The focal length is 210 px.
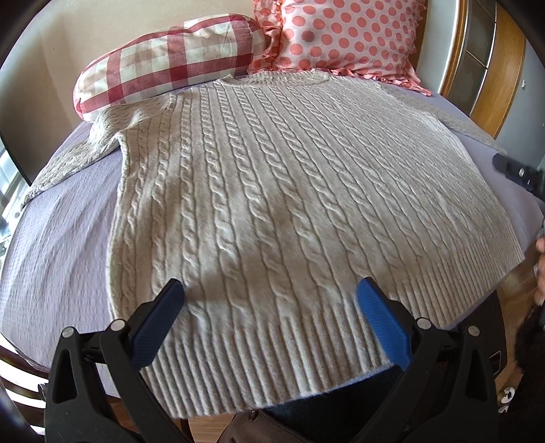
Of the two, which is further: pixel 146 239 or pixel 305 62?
pixel 305 62

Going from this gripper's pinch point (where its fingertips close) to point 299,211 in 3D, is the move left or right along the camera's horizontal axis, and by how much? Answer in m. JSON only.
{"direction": "right", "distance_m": 0.021}

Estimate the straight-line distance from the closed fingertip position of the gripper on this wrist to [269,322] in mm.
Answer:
31

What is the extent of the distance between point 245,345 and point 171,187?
0.132m

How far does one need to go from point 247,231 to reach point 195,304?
0.189 feet

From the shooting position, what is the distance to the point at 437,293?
107mm

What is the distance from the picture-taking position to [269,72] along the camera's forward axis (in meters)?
0.342

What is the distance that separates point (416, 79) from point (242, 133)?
25.20 inches

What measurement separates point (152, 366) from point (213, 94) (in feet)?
1.158

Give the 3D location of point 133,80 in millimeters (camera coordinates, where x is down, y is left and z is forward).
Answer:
(-268, 258, 255)

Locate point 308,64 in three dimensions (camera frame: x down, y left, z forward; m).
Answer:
(-0.350, -0.081, 0.356)

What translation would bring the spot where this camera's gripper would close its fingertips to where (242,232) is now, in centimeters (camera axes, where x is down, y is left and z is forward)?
(-2.9, 1.9, 0.6)

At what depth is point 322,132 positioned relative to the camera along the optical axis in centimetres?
20.7

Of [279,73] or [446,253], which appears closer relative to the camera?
[446,253]

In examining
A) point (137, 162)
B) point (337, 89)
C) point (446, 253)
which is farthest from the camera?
point (337, 89)

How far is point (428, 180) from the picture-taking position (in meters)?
0.169

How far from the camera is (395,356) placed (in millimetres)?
60

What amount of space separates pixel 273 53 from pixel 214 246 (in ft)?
1.384

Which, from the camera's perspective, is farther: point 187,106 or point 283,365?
point 187,106

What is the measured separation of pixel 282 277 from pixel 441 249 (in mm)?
130

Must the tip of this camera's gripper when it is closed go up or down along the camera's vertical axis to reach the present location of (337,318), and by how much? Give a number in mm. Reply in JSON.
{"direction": "down", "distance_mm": 19}

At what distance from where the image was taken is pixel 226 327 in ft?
0.339

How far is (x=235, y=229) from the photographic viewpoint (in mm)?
139

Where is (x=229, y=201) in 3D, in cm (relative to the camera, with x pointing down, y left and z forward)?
(-1.7, 3.1, 15.3)

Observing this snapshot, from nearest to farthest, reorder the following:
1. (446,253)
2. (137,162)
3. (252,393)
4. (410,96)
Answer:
(252,393), (446,253), (137,162), (410,96)

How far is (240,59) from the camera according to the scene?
0.314 m

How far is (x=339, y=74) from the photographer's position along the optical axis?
0.381 meters
